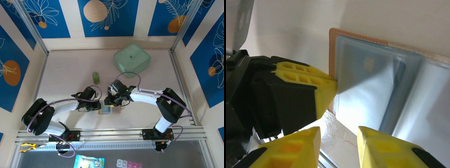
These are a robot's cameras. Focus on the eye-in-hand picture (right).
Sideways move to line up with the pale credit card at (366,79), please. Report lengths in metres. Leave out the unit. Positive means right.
0.023
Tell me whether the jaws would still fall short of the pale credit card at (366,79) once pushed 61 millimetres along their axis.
No.
